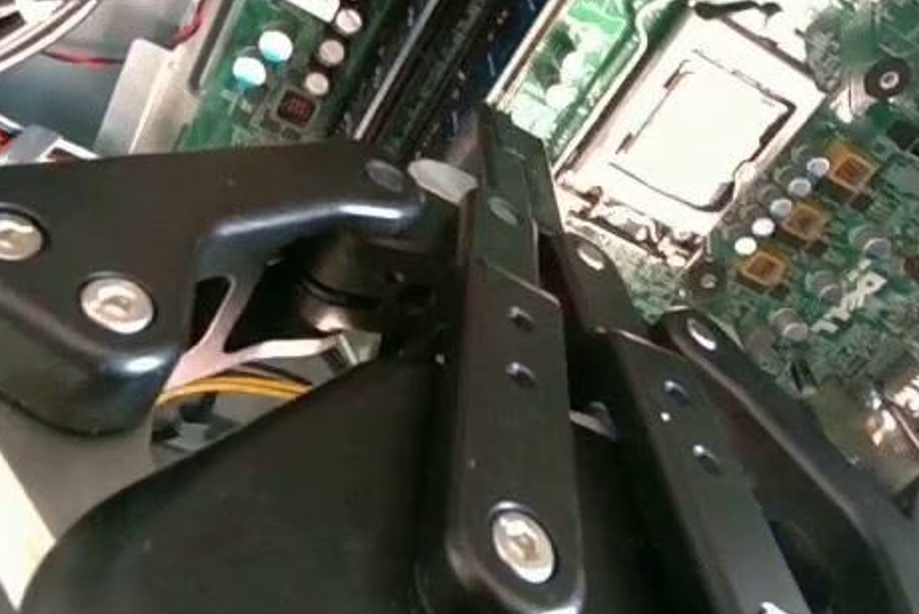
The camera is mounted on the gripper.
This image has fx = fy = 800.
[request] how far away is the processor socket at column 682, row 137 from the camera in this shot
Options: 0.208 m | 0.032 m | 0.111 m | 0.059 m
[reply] 0.208 m
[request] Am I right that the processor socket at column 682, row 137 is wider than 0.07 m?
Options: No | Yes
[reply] No
